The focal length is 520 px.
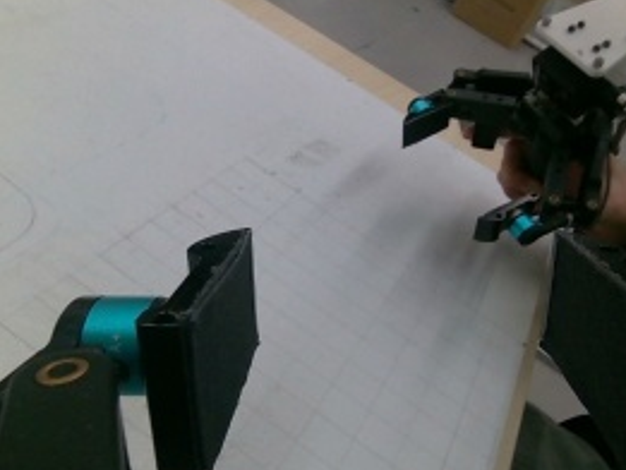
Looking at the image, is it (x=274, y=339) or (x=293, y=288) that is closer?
(x=274, y=339)

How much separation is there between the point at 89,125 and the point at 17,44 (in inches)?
3.83

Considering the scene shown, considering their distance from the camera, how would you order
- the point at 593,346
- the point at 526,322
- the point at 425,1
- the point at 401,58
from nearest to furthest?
the point at 593,346 → the point at 526,322 → the point at 401,58 → the point at 425,1

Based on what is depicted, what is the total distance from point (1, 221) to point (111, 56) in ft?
0.628

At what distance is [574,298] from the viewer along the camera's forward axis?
0.287 feet

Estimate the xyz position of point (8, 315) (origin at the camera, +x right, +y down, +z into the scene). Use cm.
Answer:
(-14.0, 3.7, 25.0)

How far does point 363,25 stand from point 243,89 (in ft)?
6.948

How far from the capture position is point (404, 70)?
2.191m

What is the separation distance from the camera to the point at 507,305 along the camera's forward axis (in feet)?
1.233

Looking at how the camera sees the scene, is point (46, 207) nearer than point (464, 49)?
Yes

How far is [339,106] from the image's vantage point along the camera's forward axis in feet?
1.613

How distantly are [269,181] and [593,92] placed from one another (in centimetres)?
23.0

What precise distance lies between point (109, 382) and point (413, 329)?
11.15 inches

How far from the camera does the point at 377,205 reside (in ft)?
1.333

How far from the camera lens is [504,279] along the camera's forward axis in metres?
0.396

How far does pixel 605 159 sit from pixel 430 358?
17.8 cm

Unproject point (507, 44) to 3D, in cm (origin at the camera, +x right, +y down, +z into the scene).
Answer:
(109.3, -107.1, 285.5)

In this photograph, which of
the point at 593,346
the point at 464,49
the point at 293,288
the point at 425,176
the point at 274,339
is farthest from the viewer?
the point at 464,49

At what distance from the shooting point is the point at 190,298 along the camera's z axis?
76 mm

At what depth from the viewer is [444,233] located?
1.346 feet

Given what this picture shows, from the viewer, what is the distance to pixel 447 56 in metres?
2.484

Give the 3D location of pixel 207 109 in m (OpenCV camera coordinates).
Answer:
(-0.082, -0.099, 0.417)

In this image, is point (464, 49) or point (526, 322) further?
point (464, 49)
